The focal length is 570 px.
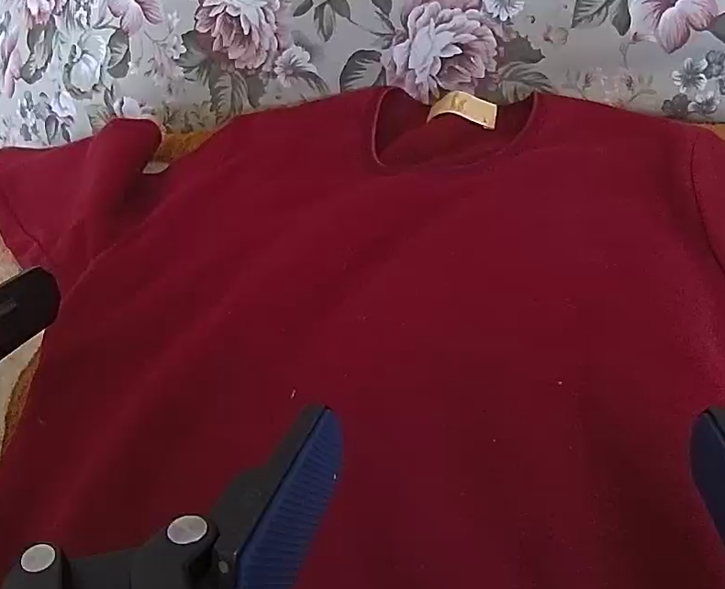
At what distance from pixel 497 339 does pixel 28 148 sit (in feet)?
1.797

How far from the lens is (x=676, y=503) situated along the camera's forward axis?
0.149 m

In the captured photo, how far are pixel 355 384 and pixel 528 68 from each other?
243 millimetres

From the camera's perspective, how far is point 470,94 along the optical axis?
0.362 metres

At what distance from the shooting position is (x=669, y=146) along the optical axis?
0.271m

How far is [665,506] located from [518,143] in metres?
0.226

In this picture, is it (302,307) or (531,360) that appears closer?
(531,360)

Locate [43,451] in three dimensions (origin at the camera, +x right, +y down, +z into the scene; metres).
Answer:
(-0.160, 0.075, 0.238)

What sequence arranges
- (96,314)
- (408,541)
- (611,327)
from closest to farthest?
1. (408,541)
2. (611,327)
3. (96,314)

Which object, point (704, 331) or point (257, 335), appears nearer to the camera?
point (704, 331)

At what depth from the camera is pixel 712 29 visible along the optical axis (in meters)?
0.274

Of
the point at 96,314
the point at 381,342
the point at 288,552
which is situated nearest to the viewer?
the point at 288,552

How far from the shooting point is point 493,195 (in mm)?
277

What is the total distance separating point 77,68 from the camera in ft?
1.470

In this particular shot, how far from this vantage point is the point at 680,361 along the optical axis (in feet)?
0.587

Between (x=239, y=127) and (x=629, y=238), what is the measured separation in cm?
27.9

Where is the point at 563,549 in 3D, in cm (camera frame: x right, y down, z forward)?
(5.9, 8.1, 15.6)

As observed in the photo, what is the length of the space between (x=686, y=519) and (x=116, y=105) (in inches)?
20.03

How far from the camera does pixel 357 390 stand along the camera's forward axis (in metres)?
0.216

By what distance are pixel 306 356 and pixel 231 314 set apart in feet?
0.156

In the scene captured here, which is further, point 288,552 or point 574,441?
point 574,441

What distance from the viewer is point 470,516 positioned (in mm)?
173

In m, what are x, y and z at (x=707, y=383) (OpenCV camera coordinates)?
(0.118, 0.033, 0.168)
